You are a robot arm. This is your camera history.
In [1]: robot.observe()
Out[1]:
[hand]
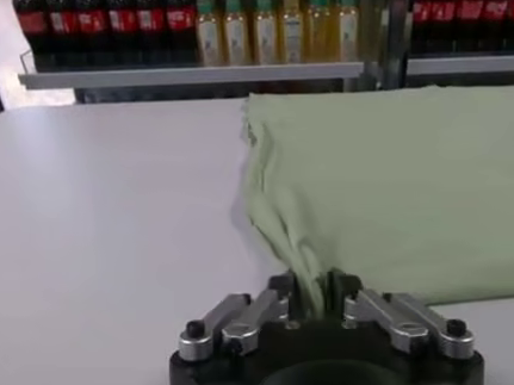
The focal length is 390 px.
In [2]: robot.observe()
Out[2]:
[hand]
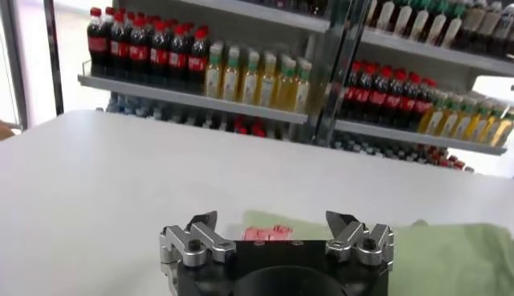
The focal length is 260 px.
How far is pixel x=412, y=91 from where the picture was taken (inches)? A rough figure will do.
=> 44
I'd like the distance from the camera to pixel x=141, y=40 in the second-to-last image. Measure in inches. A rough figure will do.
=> 39
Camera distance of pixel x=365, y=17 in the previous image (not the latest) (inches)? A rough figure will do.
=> 38
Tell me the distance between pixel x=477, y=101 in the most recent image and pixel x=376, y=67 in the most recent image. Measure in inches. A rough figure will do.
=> 19
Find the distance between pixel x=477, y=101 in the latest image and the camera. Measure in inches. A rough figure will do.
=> 46
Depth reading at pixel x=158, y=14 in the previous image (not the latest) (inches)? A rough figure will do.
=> 38
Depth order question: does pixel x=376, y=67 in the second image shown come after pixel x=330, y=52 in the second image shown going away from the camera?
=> yes
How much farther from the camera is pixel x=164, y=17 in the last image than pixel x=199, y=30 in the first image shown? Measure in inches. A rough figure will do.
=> 9
